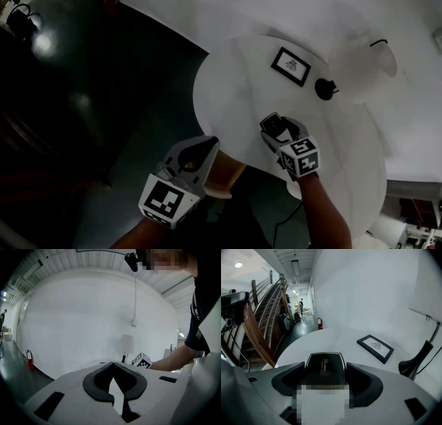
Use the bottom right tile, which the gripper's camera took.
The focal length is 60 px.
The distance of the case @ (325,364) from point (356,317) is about 0.547 m.
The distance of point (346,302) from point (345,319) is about 0.197 m.
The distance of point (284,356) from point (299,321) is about 3.588 m.
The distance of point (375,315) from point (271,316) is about 2.216 m.
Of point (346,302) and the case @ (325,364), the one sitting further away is point (346,302).
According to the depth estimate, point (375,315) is 0.357 m from the camera.
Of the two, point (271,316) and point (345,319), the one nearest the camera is point (345,319).
